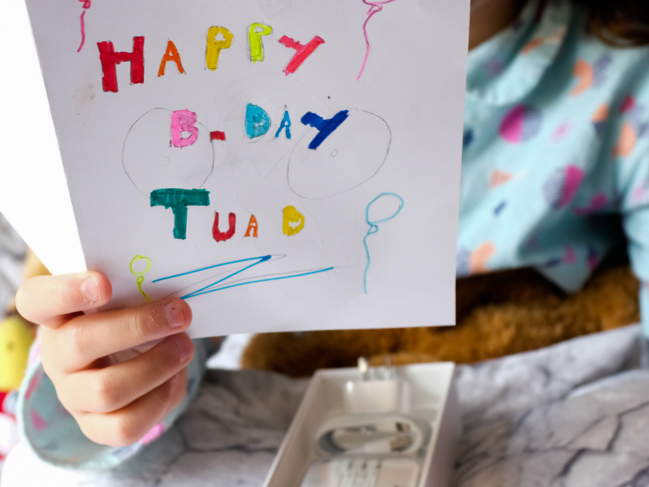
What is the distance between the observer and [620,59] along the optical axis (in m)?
0.91

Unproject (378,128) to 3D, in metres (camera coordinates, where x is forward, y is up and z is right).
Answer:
(0.53, 0.06, 0.03)

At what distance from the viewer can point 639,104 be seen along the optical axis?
2.97ft

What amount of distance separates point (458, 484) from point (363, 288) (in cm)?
20

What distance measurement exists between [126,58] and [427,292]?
21 cm

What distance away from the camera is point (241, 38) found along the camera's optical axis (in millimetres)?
502

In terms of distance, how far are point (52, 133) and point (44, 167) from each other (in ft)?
0.07

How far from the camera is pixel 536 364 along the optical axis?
0.84 metres

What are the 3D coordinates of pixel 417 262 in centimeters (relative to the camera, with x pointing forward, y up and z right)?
(57, -1, 5)

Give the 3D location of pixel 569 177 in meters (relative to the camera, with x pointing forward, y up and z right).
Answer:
(0.90, 0.06, 0.21)

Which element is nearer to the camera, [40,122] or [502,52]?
[40,122]

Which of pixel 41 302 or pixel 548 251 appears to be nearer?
pixel 41 302

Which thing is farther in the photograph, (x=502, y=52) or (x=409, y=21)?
(x=502, y=52)

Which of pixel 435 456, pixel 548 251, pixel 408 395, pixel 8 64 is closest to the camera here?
pixel 8 64

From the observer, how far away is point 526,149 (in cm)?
93

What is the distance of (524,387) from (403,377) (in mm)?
110

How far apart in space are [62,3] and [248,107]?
104 millimetres

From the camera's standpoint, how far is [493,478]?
69cm

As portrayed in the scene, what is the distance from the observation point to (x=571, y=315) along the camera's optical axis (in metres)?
0.93

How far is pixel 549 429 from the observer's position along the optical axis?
730 mm

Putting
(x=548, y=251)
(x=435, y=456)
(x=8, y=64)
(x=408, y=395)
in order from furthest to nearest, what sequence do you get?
(x=548, y=251), (x=408, y=395), (x=435, y=456), (x=8, y=64)

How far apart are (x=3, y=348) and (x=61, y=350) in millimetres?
565

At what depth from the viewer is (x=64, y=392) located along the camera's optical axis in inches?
24.1
